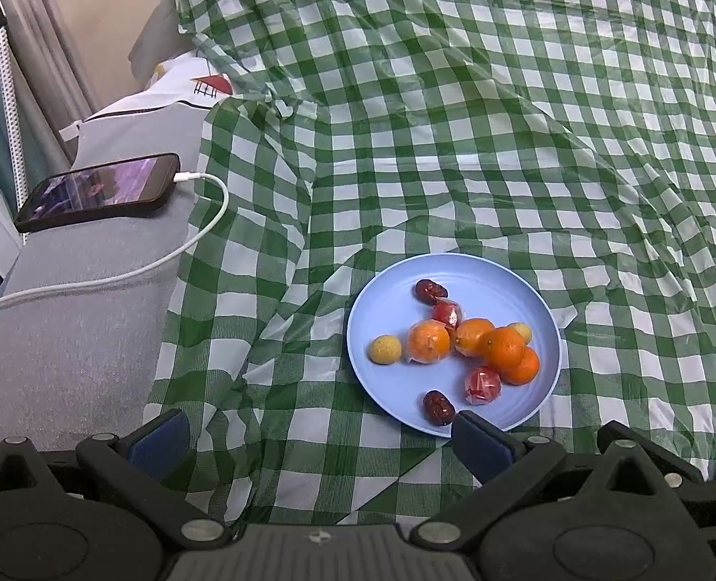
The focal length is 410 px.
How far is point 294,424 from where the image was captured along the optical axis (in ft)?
1.038

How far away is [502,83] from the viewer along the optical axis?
502mm

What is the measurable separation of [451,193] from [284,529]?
0.500m

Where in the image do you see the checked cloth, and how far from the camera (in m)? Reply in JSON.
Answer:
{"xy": [498, 117], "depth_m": 0.527}

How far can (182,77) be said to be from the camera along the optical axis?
1.483ft

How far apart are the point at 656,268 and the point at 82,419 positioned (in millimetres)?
593

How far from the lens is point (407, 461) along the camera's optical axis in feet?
0.956

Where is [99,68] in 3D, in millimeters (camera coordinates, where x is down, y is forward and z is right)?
(-554, 714, -602)

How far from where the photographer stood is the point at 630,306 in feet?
1.231

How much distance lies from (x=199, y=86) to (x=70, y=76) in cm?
54.6

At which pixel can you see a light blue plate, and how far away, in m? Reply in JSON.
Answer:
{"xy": [509, 290], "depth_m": 0.387}

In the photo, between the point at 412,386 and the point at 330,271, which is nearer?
the point at 412,386

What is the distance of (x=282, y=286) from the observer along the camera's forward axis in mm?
357

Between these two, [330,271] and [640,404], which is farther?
[330,271]

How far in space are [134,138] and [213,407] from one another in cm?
31.7

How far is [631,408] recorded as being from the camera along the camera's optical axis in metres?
0.301

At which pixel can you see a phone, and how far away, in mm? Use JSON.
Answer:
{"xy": [100, 192], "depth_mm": 286}

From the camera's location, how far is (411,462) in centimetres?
29.1

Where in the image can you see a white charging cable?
(135,273)

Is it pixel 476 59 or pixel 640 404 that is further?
pixel 476 59

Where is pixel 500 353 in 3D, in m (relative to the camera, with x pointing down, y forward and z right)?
(0.049, 0.307, 0.115)
